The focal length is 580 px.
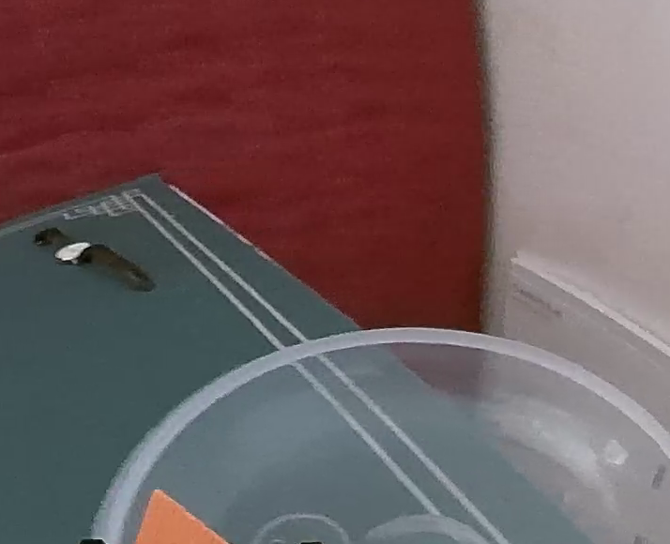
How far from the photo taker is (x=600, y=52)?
0.67 meters

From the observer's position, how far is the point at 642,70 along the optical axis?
618 mm

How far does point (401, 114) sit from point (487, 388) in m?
0.59

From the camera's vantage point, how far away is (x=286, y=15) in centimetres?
65.3

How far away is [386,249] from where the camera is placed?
2.744 ft

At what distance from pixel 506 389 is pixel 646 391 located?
580 mm

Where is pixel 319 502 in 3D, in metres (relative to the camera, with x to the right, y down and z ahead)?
(-0.004, 0.090, 0.217)

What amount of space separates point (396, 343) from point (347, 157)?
52.5 cm

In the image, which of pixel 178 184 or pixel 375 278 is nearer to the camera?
pixel 178 184

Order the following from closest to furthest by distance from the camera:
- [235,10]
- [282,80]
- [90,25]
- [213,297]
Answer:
[213,297], [90,25], [235,10], [282,80]

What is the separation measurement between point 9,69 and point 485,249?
0.74m

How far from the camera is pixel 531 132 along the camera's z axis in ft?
2.69

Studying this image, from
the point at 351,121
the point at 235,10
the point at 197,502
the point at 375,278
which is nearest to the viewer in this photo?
the point at 197,502

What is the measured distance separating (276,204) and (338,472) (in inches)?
20.63

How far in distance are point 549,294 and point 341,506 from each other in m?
0.72

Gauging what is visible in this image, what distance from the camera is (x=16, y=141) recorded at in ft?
1.77

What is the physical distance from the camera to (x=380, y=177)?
79.3 cm

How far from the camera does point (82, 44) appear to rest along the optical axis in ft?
1.79

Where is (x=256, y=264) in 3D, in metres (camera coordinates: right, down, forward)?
(-0.055, -0.005, 0.411)

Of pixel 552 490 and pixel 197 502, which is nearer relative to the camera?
pixel 197 502

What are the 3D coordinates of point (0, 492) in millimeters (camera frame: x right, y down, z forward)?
(-151, 97, 218)

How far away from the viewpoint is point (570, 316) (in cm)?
82.2

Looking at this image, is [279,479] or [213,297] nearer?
[279,479]
